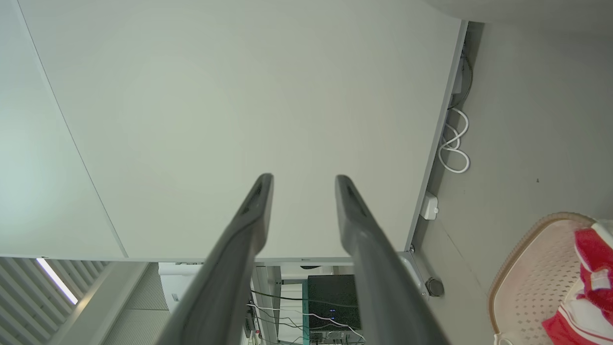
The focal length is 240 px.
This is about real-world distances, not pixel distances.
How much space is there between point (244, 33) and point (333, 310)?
6.569ft

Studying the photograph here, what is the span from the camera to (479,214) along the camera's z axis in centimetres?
68.4

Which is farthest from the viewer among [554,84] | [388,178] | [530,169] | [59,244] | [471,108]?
[59,244]

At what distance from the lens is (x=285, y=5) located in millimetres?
579

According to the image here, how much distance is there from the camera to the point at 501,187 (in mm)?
602

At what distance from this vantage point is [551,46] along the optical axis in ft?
1.483

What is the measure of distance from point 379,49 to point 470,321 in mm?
849

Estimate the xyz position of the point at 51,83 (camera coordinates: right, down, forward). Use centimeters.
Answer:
(-72.5, -25.2, 64.2)

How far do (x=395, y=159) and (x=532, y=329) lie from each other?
20.56 inches

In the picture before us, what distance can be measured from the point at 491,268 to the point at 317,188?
0.550 metres

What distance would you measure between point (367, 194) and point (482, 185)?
0.345 m

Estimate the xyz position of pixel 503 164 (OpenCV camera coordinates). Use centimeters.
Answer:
(49.4, -2.0, 59.4)

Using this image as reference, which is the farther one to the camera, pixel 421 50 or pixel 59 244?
pixel 59 244

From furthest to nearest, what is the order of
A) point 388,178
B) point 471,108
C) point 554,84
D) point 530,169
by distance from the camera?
1. point 388,178
2. point 471,108
3. point 530,169
4. point 554,84

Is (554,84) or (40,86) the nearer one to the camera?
(554,84)

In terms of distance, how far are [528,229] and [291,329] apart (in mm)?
1761

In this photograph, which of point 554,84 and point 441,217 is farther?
point 441,217

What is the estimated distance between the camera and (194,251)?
38.91 inches

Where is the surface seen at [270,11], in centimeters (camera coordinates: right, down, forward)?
(-9.0, -39.8, 58.4)

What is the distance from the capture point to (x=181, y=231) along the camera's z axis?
0.931m

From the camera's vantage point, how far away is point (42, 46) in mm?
590

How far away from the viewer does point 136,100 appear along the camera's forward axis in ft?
2.221

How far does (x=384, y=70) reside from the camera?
2.172 ft
